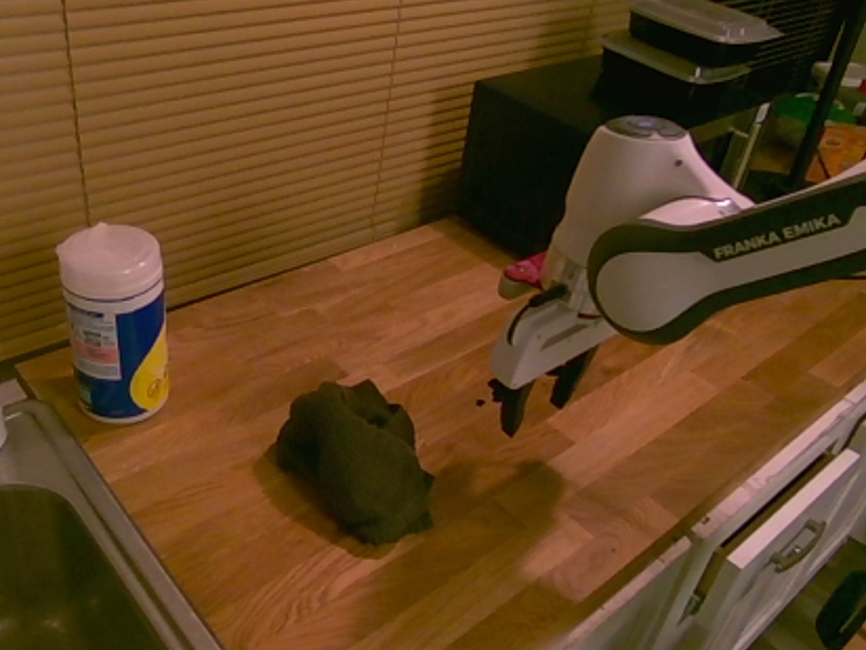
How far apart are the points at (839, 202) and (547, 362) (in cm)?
32.6
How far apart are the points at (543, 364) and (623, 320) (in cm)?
17.1
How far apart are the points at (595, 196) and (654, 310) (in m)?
0.14
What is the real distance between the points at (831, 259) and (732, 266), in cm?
6.1
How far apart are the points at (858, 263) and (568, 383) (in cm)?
40.6
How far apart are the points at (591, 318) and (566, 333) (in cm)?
2.8
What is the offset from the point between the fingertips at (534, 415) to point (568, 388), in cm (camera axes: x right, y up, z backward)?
3.8, 3.0, -0.4
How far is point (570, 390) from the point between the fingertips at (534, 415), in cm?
4.9
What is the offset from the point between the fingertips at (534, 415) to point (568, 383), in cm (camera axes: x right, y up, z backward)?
3.8, 3.4, -0.2
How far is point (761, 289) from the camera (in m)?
0.59
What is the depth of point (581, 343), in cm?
84.6
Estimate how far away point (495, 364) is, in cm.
80.3
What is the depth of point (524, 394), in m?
0.84
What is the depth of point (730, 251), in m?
0.59
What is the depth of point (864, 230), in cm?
53.8
